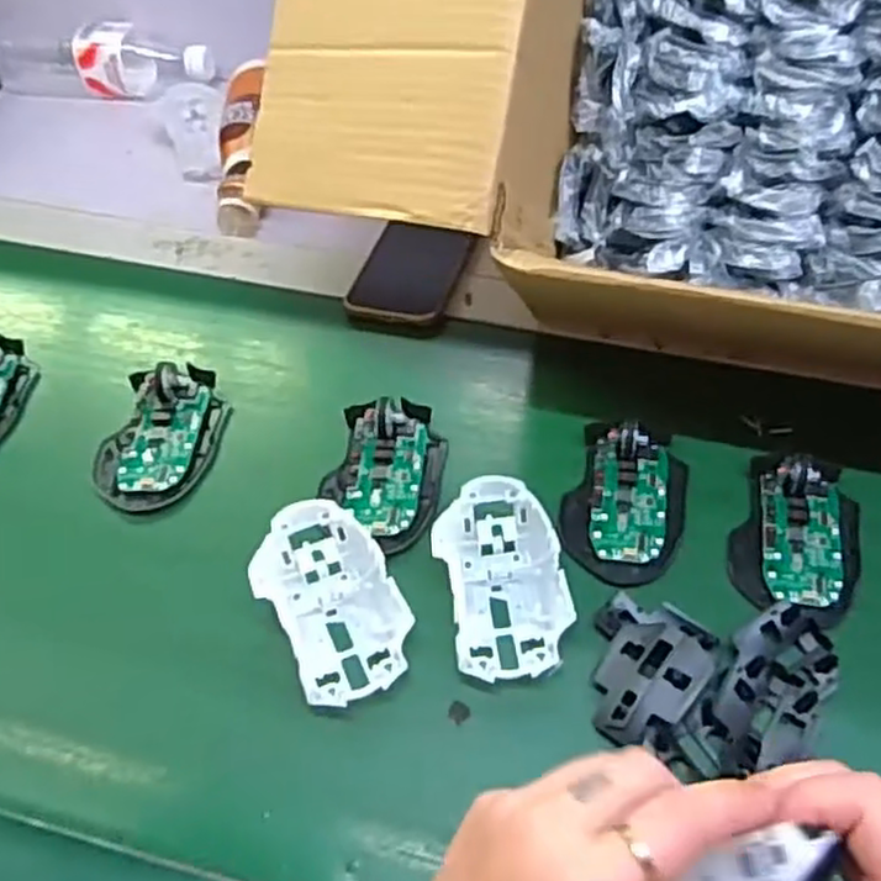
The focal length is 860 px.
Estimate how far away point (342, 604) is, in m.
0.463
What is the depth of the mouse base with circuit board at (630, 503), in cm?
53.2
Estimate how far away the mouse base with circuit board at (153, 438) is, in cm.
57.2
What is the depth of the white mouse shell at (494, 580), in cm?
48.9
